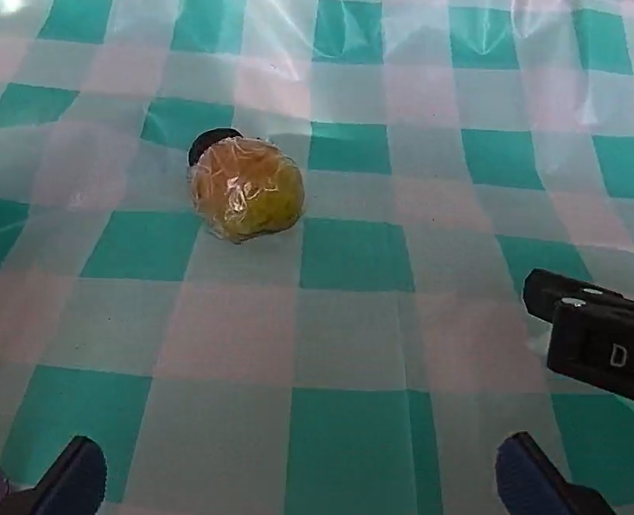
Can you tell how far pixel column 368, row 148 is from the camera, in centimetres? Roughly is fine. The camera is 34cm from pixel column 368, row 148.
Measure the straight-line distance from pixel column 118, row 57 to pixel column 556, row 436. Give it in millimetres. About 373mm.
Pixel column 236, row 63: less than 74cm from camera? yes
